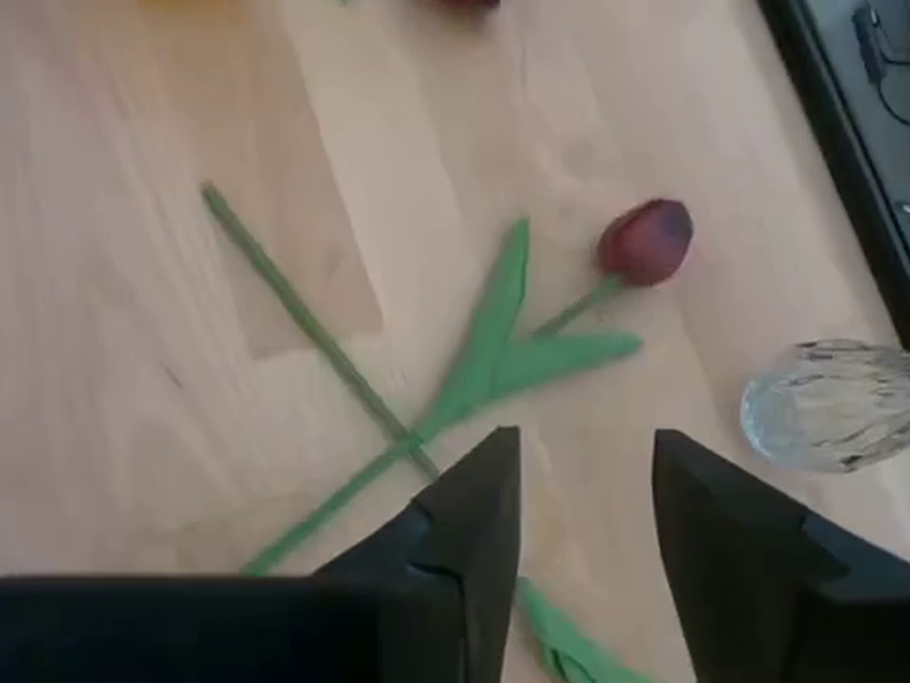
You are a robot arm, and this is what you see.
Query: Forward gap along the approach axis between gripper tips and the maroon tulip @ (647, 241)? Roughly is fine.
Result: roughly 16 centimeters
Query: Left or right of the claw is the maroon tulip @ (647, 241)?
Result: right
